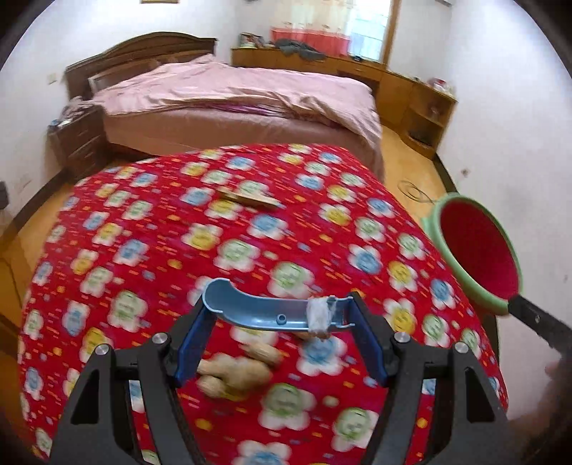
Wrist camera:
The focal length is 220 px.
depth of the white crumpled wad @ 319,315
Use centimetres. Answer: Approximately 10.2 centimetres.
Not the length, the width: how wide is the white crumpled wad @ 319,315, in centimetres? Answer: Approximately 1.3 centimetres.
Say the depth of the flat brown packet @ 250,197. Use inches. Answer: Approximately 10.4 inches.
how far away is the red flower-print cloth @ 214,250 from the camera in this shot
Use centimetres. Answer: Approximately 21.4 centimetres.
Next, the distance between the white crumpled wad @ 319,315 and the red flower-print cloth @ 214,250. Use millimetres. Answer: Approximately 144 millimetres.
